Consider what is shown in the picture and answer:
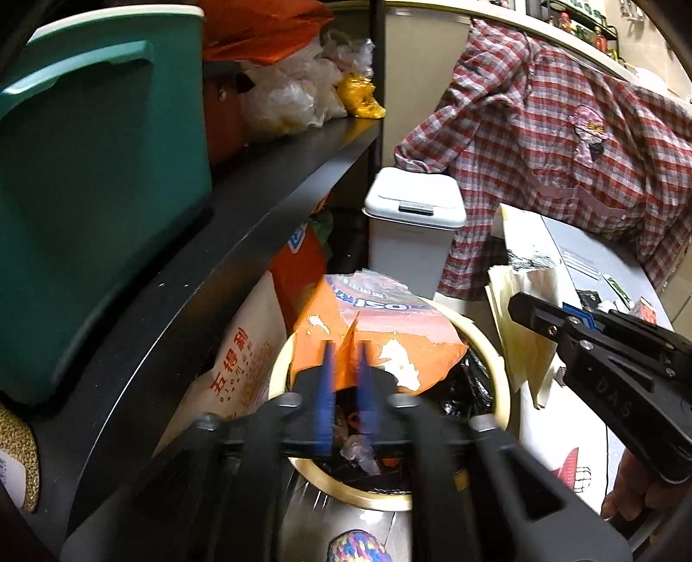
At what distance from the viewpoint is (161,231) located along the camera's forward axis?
0.439ft

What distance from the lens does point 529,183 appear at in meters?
0.527

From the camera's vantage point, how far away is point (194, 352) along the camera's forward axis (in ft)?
0.419

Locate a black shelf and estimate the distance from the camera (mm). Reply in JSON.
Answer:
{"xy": [260, 186], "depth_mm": 225}

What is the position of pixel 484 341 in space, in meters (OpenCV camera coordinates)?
(0.179, 0.078, 0.308)

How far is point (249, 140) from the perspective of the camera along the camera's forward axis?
0.345m

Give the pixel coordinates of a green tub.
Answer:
(100, 173)

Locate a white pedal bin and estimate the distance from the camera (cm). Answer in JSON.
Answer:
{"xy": [411, 234], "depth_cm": 49.0}

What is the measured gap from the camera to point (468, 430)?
2.55 inches

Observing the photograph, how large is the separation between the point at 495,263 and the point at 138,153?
2.648ft

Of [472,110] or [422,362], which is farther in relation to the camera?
[472,110]

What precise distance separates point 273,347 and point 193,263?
0.225 m

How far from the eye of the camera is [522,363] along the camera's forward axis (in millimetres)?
139

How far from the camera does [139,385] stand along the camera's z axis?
89mm

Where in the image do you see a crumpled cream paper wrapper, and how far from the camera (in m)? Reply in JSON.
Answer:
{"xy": [515, 346], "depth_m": 0.143}

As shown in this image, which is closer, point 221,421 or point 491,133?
point 221,421

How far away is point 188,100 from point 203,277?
4.55 inches

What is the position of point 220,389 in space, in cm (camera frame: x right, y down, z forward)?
(-12.4, 10.6, 22.6)

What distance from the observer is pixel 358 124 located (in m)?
0.472

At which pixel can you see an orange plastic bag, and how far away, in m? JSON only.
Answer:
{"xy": [389, 342], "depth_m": 0.146}

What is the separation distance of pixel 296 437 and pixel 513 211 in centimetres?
62.9

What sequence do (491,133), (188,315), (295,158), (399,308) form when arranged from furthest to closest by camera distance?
(491,133)
(295,158)
(399,308)
(188,315)
